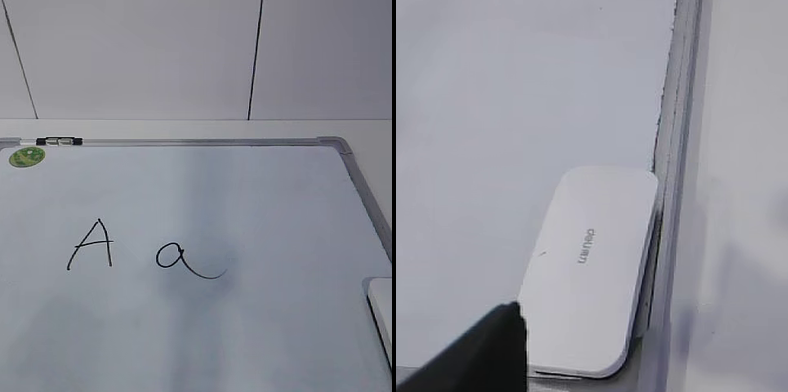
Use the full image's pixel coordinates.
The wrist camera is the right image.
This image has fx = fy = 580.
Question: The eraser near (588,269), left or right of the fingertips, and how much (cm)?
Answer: Around 4 centimetres to the left.

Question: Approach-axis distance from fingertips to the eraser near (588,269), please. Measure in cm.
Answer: 17 centimetres forward.

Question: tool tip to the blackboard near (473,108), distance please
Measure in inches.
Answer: Looks like 14 inches.

